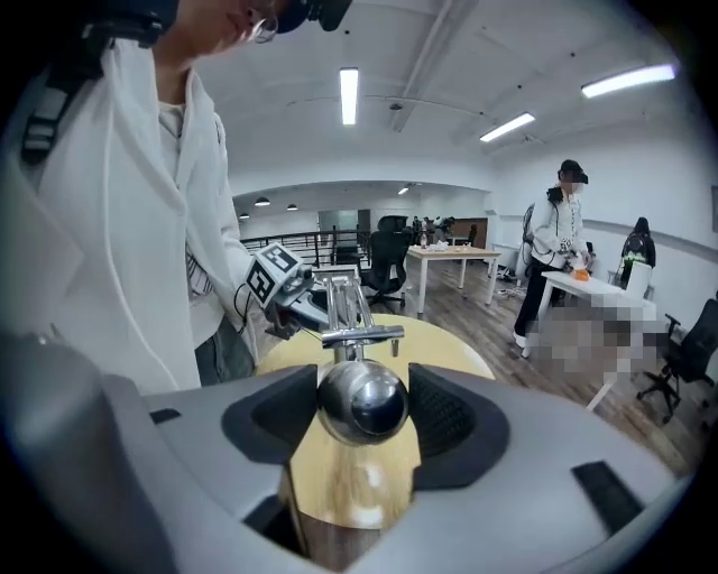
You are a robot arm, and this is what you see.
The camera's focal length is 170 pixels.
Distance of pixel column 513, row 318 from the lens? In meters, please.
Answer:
about 1.72 m
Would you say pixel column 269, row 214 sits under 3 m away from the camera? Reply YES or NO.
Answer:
NO
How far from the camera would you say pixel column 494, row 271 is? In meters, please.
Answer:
about 1.97 m
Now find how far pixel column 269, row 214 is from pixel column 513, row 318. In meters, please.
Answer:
about 6.22 m
